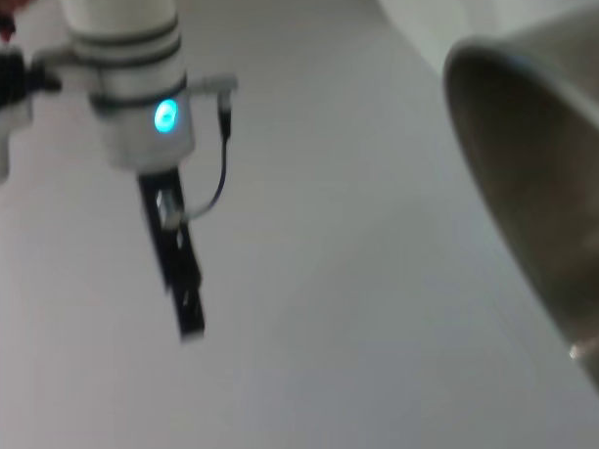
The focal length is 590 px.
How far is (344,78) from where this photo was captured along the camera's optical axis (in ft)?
1.778

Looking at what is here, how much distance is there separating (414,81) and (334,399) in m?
0.284

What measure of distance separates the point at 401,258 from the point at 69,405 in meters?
0.298

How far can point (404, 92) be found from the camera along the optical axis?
535 mm

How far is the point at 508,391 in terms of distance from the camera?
1.529 feet

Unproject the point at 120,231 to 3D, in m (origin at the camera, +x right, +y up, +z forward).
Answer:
(-0.156, -0.006, 0.521)

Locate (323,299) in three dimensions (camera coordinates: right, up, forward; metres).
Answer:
(0.020, -0.063, 0.494)

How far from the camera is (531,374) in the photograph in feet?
1.536

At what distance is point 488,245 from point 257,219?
19.4 centimetres

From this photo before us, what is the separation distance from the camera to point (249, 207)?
1.701 feet

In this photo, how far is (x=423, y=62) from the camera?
0.540 m

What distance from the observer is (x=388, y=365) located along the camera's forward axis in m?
0.477

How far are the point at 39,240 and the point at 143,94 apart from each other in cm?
32.1

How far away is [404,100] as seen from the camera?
53.3 centimetres

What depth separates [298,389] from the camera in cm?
47.7

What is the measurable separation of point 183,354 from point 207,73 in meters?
0.255

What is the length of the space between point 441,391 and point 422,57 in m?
0.290

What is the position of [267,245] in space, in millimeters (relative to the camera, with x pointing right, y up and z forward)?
(-27, -18, 509)
